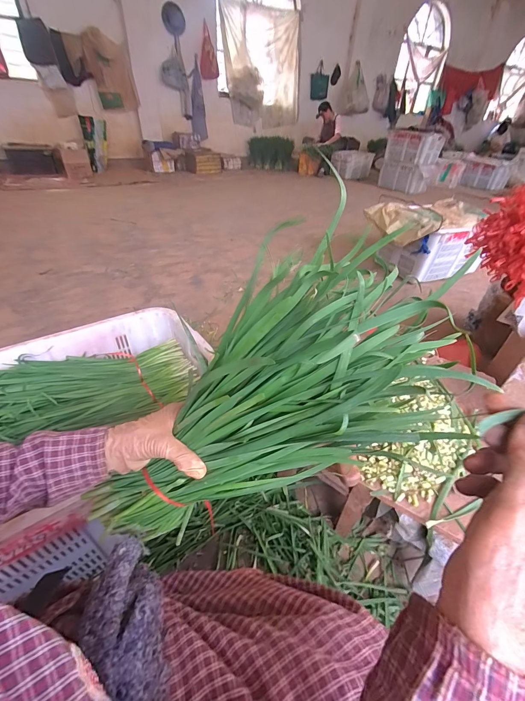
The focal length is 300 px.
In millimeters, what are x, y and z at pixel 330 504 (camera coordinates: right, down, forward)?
(193, 439, 865)

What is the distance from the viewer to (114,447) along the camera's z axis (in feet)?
1.109

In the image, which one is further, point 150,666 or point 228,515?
point 228,515

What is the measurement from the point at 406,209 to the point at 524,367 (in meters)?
1.700

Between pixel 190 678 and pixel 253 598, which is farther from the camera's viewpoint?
pixel 253 598

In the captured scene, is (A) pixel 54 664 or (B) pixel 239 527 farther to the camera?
(B) pixel 239 527

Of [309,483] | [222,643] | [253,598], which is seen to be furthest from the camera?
[309,483]

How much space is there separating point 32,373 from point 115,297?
1.098 m

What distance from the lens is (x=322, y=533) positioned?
772mm

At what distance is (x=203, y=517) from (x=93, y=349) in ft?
1.795

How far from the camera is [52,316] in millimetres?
1524

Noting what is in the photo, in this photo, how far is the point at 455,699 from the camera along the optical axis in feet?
0.475

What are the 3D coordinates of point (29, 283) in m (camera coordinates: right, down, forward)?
(-1.331, -0.384, 1.733)

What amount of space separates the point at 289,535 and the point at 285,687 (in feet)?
1.628

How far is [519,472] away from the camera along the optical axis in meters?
0.171

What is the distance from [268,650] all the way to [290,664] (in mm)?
25

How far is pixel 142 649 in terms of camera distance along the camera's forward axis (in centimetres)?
27.8

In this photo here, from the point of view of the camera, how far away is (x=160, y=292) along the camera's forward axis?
70.69 inches

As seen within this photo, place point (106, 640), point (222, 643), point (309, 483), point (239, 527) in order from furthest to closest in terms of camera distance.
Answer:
point (309, 483), point (239, 527), point (222, 643), point (106, 640)

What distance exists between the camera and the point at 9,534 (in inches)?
16.53

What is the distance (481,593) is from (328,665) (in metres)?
0.233

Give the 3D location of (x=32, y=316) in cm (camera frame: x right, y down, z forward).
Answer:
(-115.4, -17.1, 152.5)

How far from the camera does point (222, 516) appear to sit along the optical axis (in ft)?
2.590
